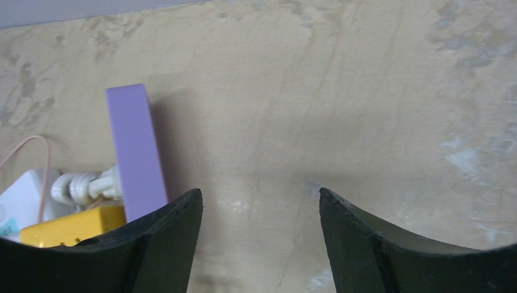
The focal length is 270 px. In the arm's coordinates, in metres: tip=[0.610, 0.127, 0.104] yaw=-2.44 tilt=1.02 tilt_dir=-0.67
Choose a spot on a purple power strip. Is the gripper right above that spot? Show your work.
Purple power strip: pixel (142, 184)
Where the gripper would land: (290, 196)
Error right in the image ~ -0.105 m
Error up in the image ~ 0.010 m
Image right, in the arm's axes = (cos(yaw), sin(yaw)) = (cos(-2.44), sin(-2.44)) = (-0.764, -0.645)
Image up, in the arm's axes = (-sin(yaw), cos(yaw)) = (0.645, -0.764)
Move = error right * image right + error up * image up = -0.105 * (-0.764, -0.645) + 0.010 * (0.645, -0.764) = (0.087, 0.060) m
New position = tip + move = (0.610, 0.127) + (0.087, 0.060) = (0.697, 0.187) m
Distance to move = sqrt(0.087**2 + 0.060**2) = 0.106 m
Lined up (within 0.02 m)? 0.106 >= 0.02, so no
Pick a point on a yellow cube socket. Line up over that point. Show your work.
Yellow cube socket: pixel (63, 231)
Where the gripper would land: (290, 196)
Error right in the image ~ -0.152 m
Error up in the image ~ -0.025 m
Image right, in the arm's axes = (cos(yaw), sin(yaw)) = (cos(-2.44), sin(-2.44)) = (-0.764, -0.645)
Image up, in the arm's axes = (-sin(yaw), cos(yaw)) = (0.645, -0.764)
Move = error right * image right + error up * image up = -0.152 * (-0.764, -0.645) + (-0.025) * (0.645, -0.764) = (0.100, 0.117) m
New position = tip + move = (0.610, 0.127) + (0.100, 0.117) = (0.710, 0.244) m
Distance to move = sqrt(0.100**2 + 0.117**2) = 0.154 m
Lined up to begin with (within 0.02 m)? 0.154 >= 0.02, so no
